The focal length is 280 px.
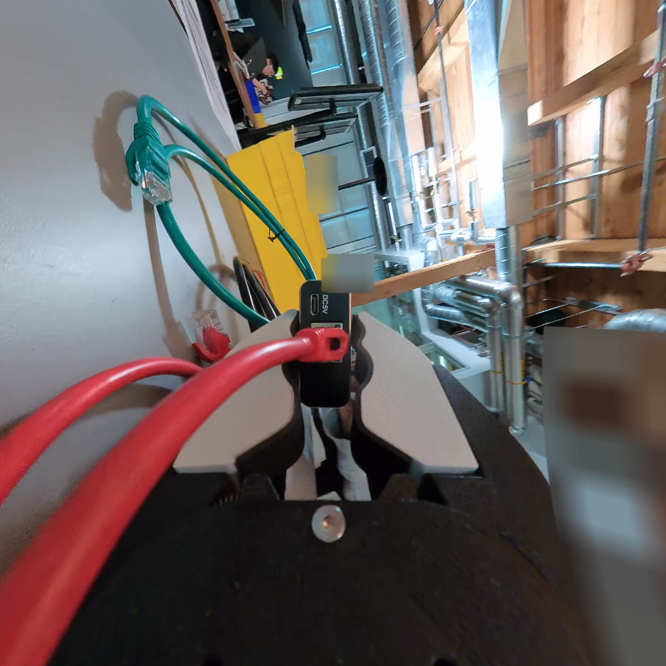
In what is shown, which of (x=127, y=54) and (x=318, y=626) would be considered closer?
(x=318, y=626)

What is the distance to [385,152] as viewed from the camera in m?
5.00

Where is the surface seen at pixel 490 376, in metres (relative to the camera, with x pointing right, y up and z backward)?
(1.780, -0.495, -3.154)

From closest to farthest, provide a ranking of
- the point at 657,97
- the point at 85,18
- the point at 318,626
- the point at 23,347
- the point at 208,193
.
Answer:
the point at 318,626 < the point at 23,347 < the point at 85,18 < the point at 208,193 < the point at 657,97

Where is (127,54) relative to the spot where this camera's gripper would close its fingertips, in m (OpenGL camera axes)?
(-0.119, 0.155, -0.020)

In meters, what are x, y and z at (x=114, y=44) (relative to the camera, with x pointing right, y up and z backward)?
(-0.118, 0.156, -0.151)

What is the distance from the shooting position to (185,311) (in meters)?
0.14

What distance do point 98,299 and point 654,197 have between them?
334.1 cm

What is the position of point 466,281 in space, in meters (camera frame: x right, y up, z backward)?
(1.488, 0.572, -3.126)

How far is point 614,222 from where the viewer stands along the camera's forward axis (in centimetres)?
241.7

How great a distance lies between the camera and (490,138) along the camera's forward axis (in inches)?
93.40

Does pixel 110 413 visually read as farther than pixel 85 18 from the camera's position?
No

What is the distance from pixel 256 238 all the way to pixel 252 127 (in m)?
3.61

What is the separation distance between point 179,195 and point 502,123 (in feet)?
9.76

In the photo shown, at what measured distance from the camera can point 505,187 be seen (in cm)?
239.7

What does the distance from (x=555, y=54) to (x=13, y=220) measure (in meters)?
4.01

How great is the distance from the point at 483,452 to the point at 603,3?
3.74 m

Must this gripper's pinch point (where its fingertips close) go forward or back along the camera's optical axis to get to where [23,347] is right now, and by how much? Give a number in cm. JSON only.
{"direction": "back", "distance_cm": 8.3}

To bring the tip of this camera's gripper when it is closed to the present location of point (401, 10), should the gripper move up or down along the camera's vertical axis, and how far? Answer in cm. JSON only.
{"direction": "up", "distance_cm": 425.0}

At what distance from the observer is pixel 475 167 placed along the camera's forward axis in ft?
12.51

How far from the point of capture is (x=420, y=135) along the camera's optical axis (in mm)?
4287

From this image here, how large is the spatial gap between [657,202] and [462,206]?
7.533 feet

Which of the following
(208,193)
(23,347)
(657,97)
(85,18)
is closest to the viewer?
(23,347)

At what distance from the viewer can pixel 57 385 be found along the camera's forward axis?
66mm

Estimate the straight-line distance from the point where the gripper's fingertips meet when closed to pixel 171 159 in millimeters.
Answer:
153

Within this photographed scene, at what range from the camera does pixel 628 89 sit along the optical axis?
2.07 metres

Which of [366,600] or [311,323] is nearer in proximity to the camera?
[366,600]
